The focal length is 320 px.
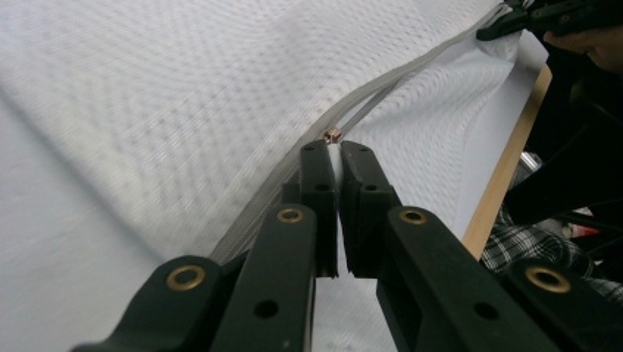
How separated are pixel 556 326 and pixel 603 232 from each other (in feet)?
2.325

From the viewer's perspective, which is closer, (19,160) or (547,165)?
(19,160)

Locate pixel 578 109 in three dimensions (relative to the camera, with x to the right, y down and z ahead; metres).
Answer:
(0.307, -0.076, 0.360)

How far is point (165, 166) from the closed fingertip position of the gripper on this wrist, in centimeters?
6.4

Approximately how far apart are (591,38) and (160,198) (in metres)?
0.389

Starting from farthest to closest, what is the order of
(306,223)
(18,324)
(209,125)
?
(209,125)
(18,324)
(306,223)

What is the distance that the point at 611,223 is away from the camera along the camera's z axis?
0.535 meters

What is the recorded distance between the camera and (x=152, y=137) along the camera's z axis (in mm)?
119

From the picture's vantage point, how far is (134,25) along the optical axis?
5.68 inches

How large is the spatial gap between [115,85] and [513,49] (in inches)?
13.89

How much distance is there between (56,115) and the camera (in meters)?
0.104

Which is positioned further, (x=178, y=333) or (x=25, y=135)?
(x=25, y=135)

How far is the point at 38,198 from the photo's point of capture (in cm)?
10.8

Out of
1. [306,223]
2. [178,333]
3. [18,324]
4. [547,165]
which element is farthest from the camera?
[547,165]

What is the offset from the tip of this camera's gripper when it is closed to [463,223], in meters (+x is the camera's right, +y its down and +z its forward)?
(0.097, 0.027, 0.110)

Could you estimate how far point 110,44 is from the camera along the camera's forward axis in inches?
5.15

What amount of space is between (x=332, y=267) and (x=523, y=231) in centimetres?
33.6

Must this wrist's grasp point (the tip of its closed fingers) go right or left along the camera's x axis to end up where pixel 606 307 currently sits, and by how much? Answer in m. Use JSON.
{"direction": "right", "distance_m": 0.038}

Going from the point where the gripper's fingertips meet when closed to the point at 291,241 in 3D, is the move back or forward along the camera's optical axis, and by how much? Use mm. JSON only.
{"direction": "back", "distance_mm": 46}

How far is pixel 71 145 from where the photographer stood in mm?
105

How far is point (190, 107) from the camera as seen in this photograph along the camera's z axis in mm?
136

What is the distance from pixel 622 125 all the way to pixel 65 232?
0.488m

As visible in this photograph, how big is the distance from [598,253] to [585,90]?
427mm

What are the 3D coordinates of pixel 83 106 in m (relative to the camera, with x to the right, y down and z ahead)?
(-0.079, -0.024, 0.110)

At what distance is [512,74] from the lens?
37.8 centimetres

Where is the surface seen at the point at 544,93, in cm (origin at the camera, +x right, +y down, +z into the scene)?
(31.1, -10.9, 41.8)
